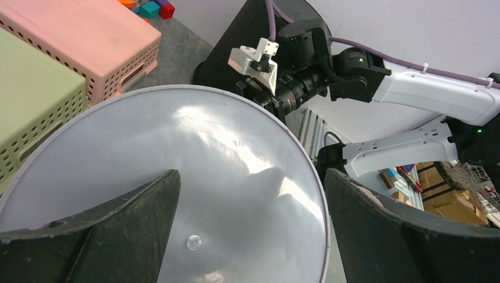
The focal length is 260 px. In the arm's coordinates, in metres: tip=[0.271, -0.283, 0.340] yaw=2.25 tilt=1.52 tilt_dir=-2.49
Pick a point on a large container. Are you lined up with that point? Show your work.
Large container: at (96, 38)
Going straight down, the gripper lands at: (246, 178)
Gap right in the image ≈ -0.177 m
Gap up in the image ≈ 0.336 m
Image right, in the arm's axes = (cos(yaw), sin(yaw)) = (cos(2.25), sin(2.25)) = (-0.628, 0.778)
Image up, in the arm's axes = (-sin(yaw), cos(yaw)) = (-0.778, -0.628)
Move = gap right · image right + gap up · image up = -0.177 · (-0.628, 0.778) + 0.336 · (-0.778, -0.628) = (-0.150, -0.349) m
Goal = tip + move = (0.271, -0.283) + (-0.150, -0.349) = (0.121, -0.632) m
Length of the move = √((-0.150)² + (-0.349)²) = 0.380 m
Lined up (within 0.02 m)? 0.380 ≥ 0.02, so no
